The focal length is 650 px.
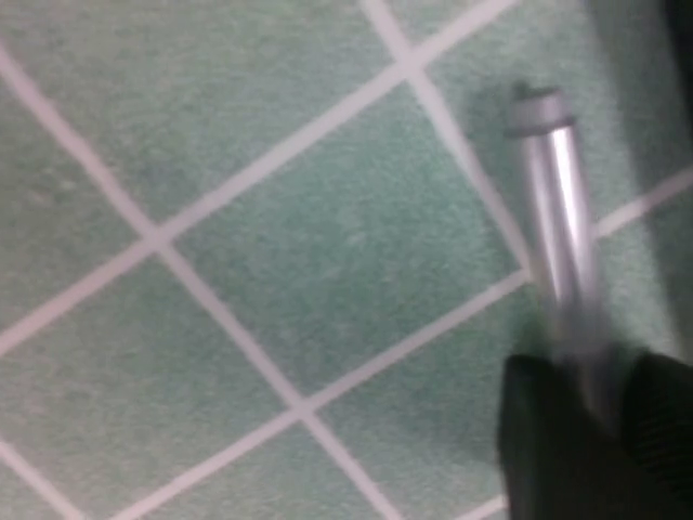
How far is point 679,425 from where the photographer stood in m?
0.100

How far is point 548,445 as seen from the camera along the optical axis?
80 mm

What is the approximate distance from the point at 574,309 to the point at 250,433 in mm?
58

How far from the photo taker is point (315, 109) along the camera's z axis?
96 millimetres

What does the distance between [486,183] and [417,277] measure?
1.8cm

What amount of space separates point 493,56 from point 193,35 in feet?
0.140

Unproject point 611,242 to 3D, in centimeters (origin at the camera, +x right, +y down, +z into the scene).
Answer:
(4.3, -0.4, 10.6)

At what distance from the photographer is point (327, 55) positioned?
0.308 feet

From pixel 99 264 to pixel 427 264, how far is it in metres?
0.052

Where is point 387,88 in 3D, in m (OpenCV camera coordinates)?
(0.007, -0.026, 0.096)

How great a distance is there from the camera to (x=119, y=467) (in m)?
0.117

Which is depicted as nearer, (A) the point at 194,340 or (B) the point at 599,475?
(B) the point at 599,475

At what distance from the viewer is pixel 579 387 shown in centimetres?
10.7

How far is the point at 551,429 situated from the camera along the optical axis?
0.085 meters

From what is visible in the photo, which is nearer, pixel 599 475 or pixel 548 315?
pixel 599 475

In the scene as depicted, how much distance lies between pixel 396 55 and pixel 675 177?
47 mm

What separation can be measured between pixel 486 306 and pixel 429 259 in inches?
0.51

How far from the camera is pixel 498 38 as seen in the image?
0.094 metres

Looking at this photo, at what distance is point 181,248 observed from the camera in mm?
103

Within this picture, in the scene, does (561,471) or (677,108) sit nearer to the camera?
(561,471)

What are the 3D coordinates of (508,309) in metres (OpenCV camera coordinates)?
(0.028, 0.007, 0.109)
